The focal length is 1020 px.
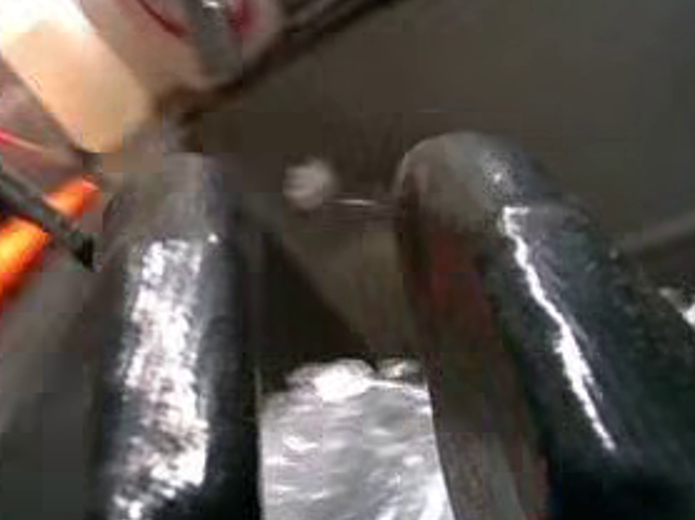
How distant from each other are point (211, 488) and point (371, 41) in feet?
1.807

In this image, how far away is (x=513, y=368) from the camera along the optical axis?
6.5 centimetres

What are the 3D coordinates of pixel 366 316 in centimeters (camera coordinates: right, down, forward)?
(1.1, 3.5, 63.7)

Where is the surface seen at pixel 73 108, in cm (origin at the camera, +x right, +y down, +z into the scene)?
(-20.5, -11.4, 71.5)

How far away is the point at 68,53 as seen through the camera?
0.699 m

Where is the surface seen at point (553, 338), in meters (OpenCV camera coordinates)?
(0.013, 0.005, 0.064)

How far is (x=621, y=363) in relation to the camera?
0.206 ft

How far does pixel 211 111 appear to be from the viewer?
2.143ft

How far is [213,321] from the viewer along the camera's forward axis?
0.214 feet

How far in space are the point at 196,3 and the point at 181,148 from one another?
19.5 cm

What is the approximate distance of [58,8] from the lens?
68.8cm

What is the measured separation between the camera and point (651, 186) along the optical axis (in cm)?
59.1

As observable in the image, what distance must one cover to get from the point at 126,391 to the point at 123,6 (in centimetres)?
60.9

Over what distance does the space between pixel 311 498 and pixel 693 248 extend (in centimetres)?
44.9

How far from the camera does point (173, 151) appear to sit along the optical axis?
0.643 m

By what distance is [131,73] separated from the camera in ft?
2.352

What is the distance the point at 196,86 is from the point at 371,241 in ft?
0.529
